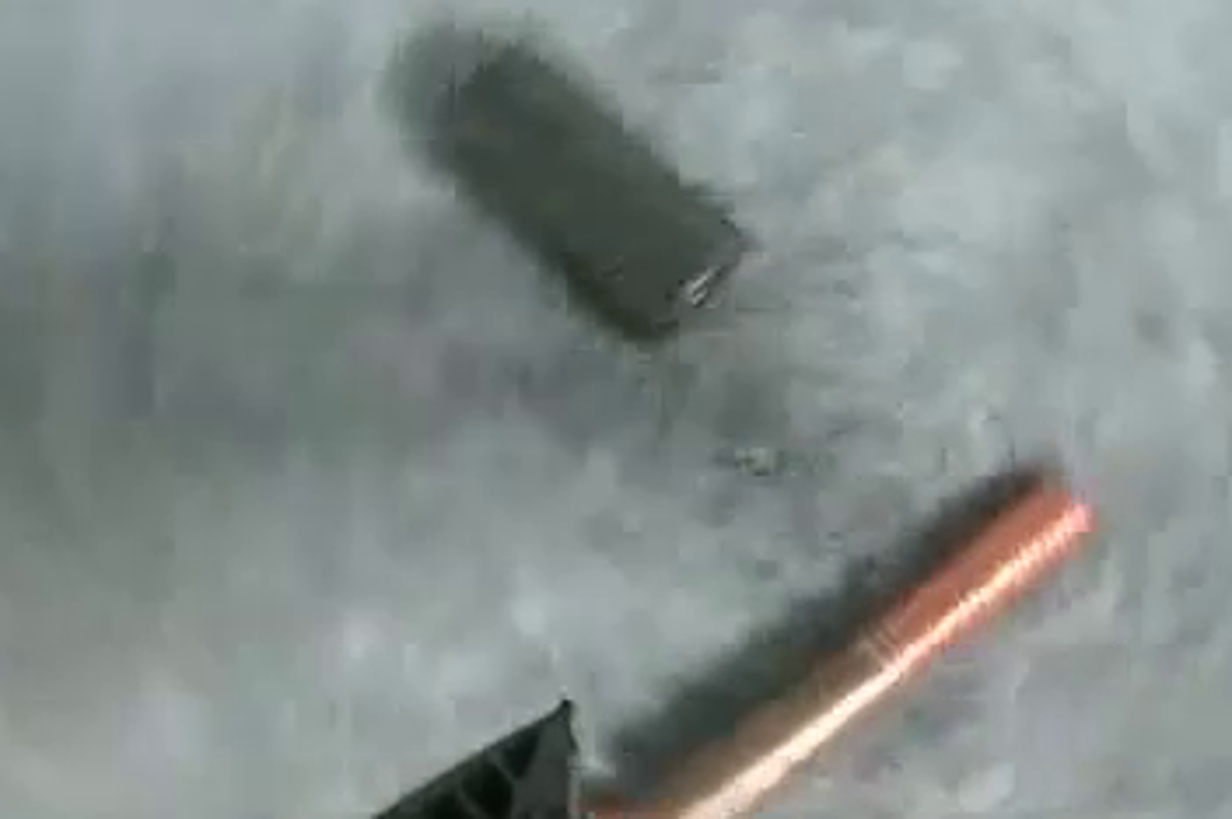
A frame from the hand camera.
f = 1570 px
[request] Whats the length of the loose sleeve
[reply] A ruler laid along the loose sleeve would read about 4.7 cm.
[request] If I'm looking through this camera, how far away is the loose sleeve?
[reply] The estimated depth of the loose sleeve from the camera is 17.4 cm.
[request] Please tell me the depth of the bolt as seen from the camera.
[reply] From the lens, the bolt is about 17.9 cm away.
